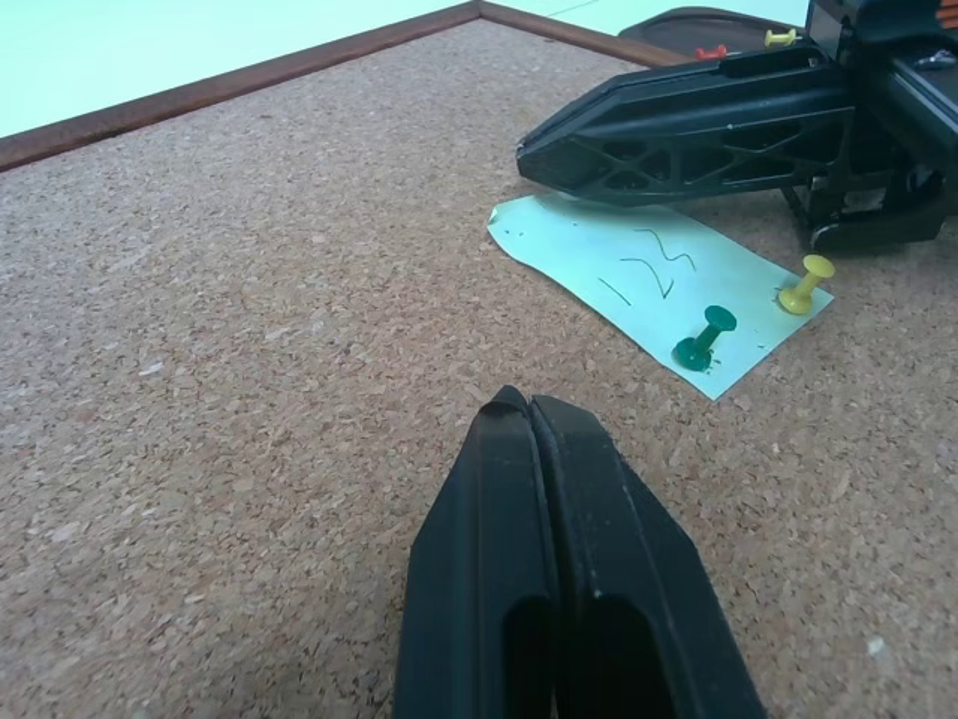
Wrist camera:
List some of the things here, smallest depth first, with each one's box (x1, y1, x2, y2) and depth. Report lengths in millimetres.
- cork board: [0, 21, 958, 719]; 123 mm
- green push pin: [674, 306, 736, 371]; 123 mm
- yellow push pin: [778, 255, 835, 315]; 135 mm
- paper note: [488, 195, 832, 400]; 143 mm

